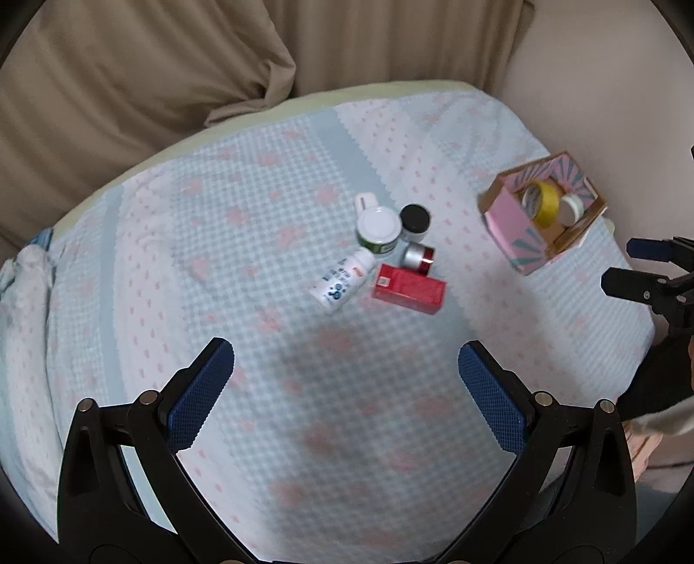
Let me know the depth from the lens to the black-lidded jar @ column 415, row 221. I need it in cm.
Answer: 42.7 centimetres
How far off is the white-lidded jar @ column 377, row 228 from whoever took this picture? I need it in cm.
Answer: 41.1 centimetres
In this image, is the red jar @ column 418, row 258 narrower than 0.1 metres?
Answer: yep
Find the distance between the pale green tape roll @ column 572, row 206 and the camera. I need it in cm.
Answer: 42.0 centimetres
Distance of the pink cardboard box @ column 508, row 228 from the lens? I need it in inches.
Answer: 16.7 inches
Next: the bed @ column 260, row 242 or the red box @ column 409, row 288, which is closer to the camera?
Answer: the red box
